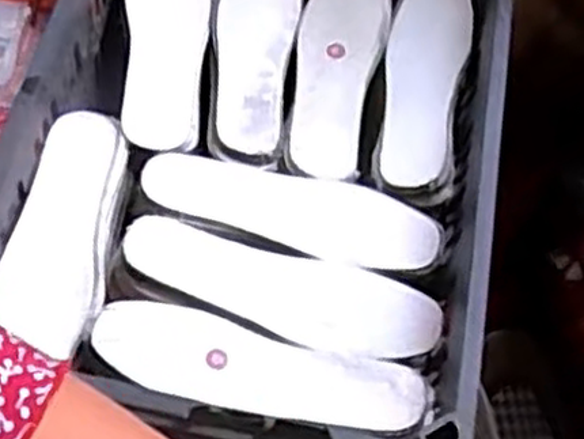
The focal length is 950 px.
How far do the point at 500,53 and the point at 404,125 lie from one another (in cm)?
9.2

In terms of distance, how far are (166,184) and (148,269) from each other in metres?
0.08

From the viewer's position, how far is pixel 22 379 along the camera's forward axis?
0.32 m

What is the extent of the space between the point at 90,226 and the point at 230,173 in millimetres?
117

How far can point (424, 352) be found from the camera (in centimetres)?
66.3

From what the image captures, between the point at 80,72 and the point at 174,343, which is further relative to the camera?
the point at 80,72

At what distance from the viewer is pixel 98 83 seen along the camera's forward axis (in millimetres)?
824

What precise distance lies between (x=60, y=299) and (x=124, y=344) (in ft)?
0.22

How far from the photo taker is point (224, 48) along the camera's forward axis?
799mm

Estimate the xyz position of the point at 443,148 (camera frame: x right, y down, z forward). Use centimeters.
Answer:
(11.8, -5.5, 76.0)

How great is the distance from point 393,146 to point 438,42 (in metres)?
0.11

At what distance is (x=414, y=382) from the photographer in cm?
63.6

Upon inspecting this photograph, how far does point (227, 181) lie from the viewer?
0.73 m

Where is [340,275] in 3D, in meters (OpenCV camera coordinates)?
(0.034, 0.041, 0.689)

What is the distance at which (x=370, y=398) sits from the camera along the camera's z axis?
0.62 meters

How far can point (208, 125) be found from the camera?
2.481 ft

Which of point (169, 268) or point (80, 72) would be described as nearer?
point (169, 268)

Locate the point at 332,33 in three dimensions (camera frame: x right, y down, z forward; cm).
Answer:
(3.3, -15.7, 81.9)

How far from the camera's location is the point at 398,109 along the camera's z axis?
784 millimetres

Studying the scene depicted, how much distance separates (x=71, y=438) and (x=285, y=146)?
0.47 m
